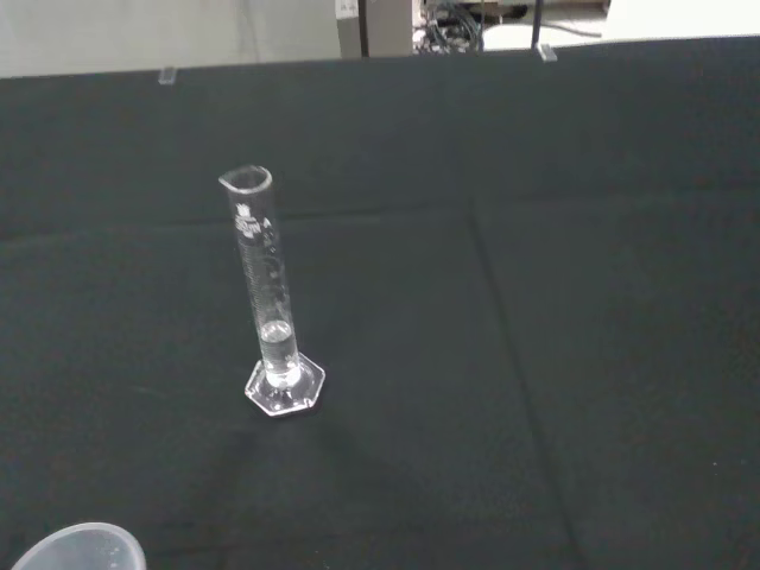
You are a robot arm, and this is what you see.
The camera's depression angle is 43 deg.
